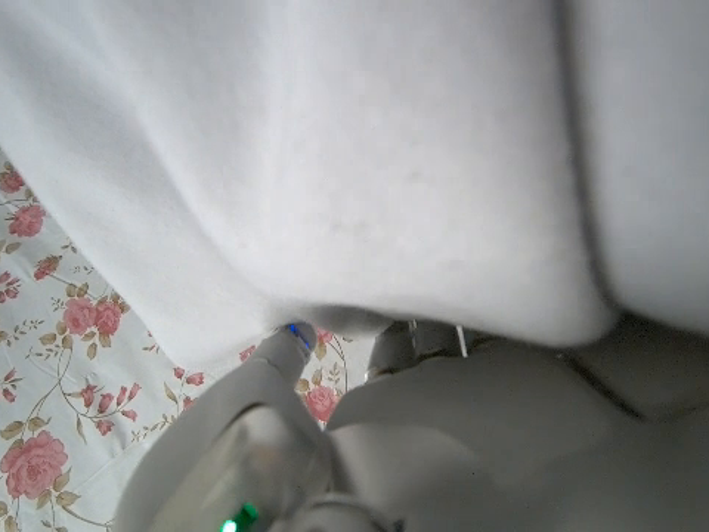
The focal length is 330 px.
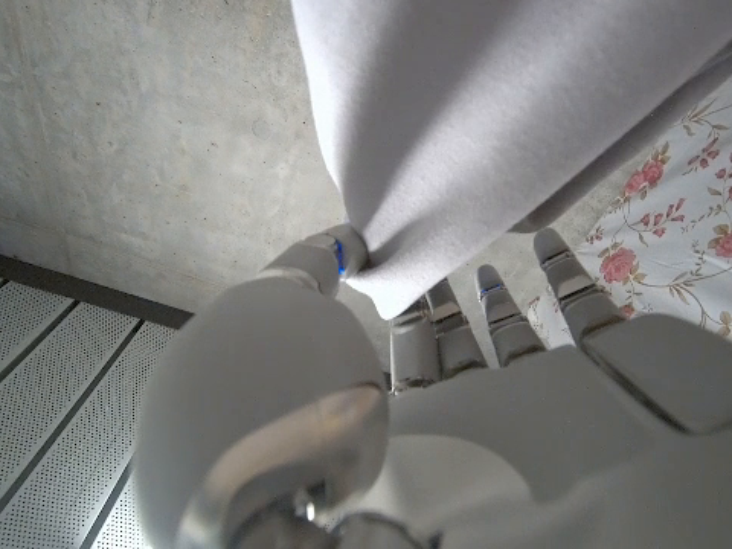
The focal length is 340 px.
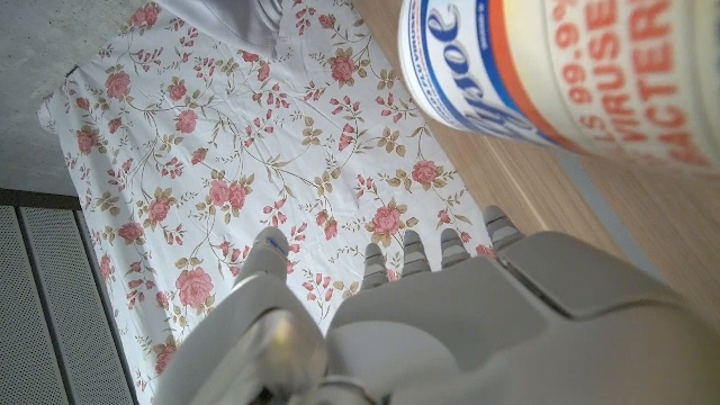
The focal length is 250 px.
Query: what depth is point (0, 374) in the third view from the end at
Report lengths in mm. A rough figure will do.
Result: around 517 millimeters
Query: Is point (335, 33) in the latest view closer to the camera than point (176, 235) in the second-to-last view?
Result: yes
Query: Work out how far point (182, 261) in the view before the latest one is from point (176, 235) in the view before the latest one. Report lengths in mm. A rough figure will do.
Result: around 93 millimeters
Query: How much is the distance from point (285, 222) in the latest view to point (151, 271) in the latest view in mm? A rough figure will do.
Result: around 371 millimeters
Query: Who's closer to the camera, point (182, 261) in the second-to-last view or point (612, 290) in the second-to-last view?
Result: point (612, 290) in the second-to-last view
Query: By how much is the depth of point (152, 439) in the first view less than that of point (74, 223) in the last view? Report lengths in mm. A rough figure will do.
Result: 797 millimeters
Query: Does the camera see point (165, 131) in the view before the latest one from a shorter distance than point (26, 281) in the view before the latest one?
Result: yes
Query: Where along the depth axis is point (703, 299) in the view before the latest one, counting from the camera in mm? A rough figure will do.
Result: around 525 millimeters
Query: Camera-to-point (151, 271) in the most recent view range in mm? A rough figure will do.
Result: around 615 millimeters
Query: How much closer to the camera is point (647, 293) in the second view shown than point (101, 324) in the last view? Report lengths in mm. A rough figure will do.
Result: 515 millimeters
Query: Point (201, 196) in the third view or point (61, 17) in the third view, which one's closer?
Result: point (201, 196) in the third view
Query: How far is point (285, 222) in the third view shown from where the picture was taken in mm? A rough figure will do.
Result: around 550 millimeters
